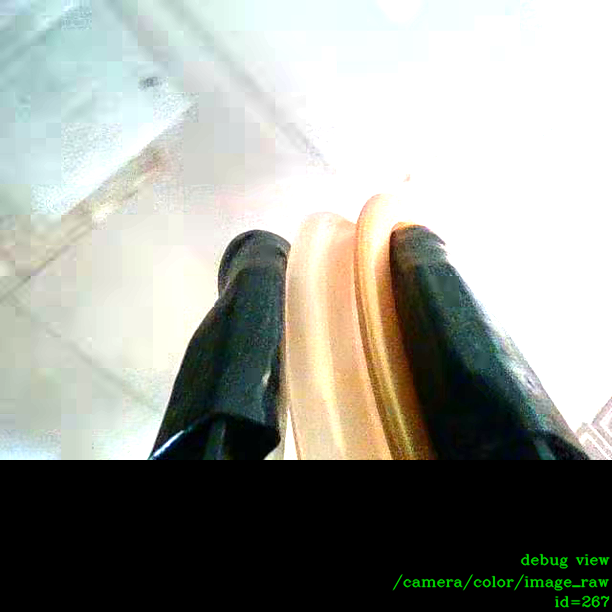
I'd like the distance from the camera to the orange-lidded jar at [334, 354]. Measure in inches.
2.6 inches
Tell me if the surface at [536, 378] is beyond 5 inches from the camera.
no
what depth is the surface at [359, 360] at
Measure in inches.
2.6 inches
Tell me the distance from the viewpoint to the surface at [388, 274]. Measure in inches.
3.1 inches
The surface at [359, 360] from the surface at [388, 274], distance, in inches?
0.8 inches
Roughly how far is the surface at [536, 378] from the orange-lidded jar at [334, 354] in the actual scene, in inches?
1.2 inches
